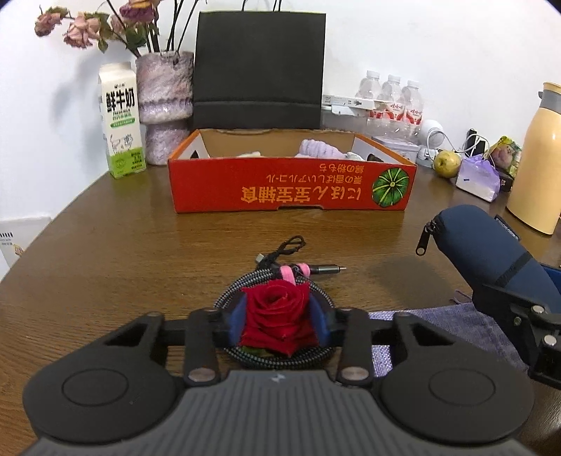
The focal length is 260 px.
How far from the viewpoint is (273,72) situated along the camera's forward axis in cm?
43.3

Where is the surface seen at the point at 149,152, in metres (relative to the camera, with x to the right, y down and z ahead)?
(-0.273, -0.171, 0.486)

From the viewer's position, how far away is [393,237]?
11.38 inches

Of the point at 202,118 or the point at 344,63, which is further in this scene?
the point at 344,63

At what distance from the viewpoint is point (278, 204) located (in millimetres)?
324

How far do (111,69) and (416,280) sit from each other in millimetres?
591

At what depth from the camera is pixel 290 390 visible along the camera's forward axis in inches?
2.11

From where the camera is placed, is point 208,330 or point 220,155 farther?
point 220,155

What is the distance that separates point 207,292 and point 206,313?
112 millimetres

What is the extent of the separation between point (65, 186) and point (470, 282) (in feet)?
2.922

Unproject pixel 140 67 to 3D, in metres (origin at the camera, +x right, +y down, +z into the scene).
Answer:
(-0.268, -0.323, 0.379)

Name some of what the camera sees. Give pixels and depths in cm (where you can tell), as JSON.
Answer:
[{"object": "purple cloth", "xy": [455, 322], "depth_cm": 17.0}, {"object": "coiled braided cable", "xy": [231, 291]}, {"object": "wooden table", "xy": [105, 253], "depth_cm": 23.8}, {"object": "open red cardboard box", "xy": [290, 184], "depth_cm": 31.0}, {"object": "milk carton", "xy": [121, 121], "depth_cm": 39.6}, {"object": "pink tie", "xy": [304, 270]}]

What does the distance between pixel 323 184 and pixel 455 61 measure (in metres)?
0.682

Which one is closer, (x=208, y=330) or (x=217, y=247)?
(x=208, y=330)

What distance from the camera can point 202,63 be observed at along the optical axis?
1.340ft

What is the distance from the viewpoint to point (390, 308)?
0.635 feet

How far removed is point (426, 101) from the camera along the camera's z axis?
58.5 centimetres

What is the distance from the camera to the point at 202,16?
356mm
